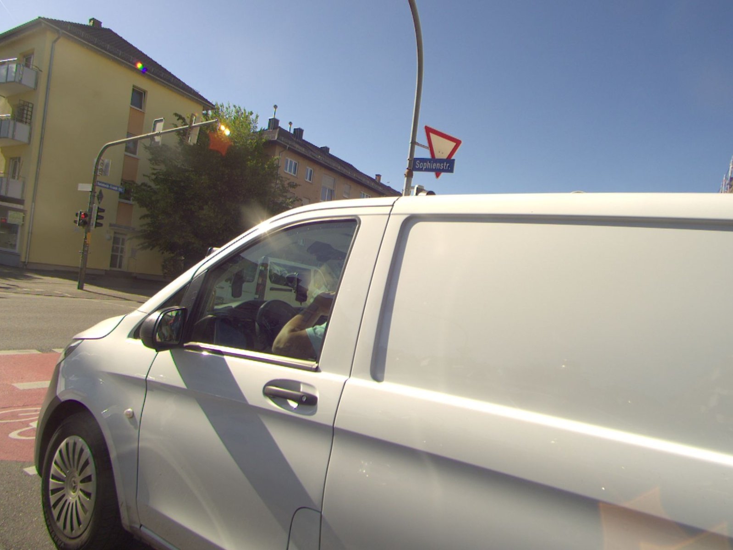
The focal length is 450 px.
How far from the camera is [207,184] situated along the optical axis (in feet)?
76.1

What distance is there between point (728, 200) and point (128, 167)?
31.2 metres

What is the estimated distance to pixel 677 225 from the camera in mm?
1022

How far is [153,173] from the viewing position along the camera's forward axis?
28.9m

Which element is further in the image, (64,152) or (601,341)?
(64,152)

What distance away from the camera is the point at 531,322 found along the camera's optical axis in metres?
1.50

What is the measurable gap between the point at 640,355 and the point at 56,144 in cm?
2954

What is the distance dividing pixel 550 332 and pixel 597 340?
0.14m

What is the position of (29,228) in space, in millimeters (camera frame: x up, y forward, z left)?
(2272, 23514, 17395)

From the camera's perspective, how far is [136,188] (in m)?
23.9

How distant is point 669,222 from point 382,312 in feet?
7.77

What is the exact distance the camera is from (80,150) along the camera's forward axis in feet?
83.0

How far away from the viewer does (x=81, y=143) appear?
25322 mm

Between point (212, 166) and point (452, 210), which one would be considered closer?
point (452, 210)

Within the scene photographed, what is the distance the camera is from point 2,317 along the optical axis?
27.6 feet

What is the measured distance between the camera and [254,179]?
24610mm

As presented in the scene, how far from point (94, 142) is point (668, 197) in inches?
1195

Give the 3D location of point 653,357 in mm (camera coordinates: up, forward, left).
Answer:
(-229, 1290, -825)

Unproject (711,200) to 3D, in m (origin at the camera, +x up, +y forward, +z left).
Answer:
(0.16, 1.03, -0.79)

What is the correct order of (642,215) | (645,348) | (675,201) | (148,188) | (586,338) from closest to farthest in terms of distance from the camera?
1. (675,201)
2. (642,215)
3. (645,348)
4. (586,338)
5. (148,188)

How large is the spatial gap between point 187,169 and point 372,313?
2557 centimetres

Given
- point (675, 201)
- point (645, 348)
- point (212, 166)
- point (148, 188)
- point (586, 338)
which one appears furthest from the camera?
point (148, 188)
